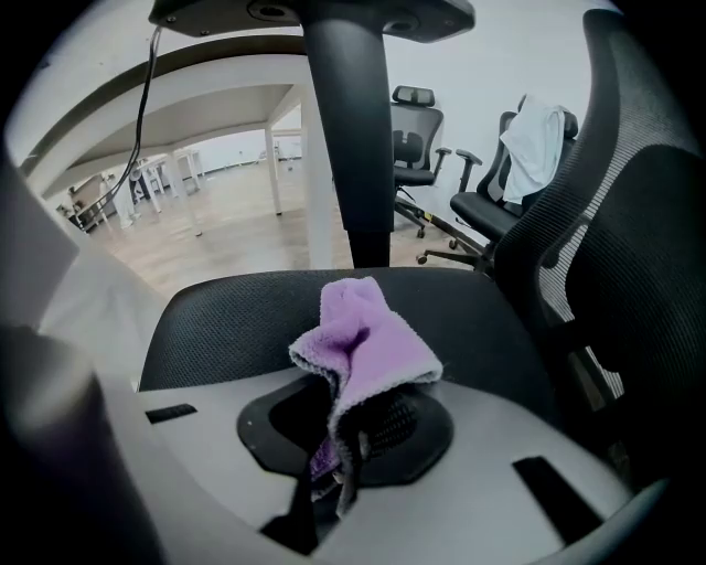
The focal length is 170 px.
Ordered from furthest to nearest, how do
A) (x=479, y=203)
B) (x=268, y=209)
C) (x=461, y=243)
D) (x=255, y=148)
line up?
(x=255, y=148) > (x=268, y=209) > (x=461, y=243) > (x=479, y=203)

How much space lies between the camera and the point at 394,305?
0.15 meters

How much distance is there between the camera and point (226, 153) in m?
2.82

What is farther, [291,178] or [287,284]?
[291,178]

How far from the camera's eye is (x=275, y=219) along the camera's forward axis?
1.26 metres

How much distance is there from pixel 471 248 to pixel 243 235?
158.0cm

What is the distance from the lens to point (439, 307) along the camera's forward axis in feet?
0.52

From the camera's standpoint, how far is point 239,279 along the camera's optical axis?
145mm

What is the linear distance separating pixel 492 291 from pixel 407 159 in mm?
1458

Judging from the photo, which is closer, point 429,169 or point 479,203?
point 479,203

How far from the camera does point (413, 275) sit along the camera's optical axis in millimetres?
178

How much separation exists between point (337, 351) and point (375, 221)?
0.439 ft

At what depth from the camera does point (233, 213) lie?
4.346ft

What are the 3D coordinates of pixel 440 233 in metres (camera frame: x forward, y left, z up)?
(1.299, -0.737, 0.401)

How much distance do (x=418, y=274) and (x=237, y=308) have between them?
184 mm

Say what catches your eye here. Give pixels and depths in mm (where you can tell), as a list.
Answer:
- seat (244, 313): 125 mm
- cloth (370, 337)

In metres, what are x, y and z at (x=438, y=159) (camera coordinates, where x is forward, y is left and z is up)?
(0.940, -0.589, 0.843)

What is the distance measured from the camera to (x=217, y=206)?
1.46 m
